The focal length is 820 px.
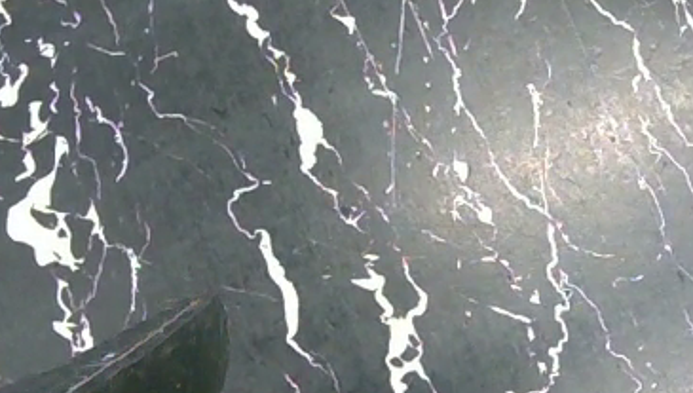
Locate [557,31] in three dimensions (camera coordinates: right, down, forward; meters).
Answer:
(0.093, -0.073, 0.353)

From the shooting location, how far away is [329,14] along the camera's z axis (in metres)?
0.371

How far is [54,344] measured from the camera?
0.379 metres

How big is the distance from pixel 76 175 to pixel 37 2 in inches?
3.19

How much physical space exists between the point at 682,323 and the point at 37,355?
280mm

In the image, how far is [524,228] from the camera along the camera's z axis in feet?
1.142

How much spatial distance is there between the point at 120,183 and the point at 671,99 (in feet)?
0.801

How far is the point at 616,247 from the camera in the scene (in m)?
0.341

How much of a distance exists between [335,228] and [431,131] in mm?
60

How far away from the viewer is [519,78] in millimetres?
354

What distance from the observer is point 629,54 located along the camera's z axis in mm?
347

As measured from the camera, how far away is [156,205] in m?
0.377

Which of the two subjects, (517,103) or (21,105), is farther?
(21,105)

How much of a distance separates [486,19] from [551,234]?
0.099 meters

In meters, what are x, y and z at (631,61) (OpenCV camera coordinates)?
(0.125, -0.059, 0.347)

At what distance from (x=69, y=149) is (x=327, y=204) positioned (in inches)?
4.63

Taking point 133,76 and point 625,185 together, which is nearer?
point 625,185

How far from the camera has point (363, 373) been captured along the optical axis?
354 millimetres

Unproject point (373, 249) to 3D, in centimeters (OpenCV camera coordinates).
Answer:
(1.3, 2.3, 35.9)

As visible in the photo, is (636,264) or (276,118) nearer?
(636,264)

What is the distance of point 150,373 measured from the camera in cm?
12.2
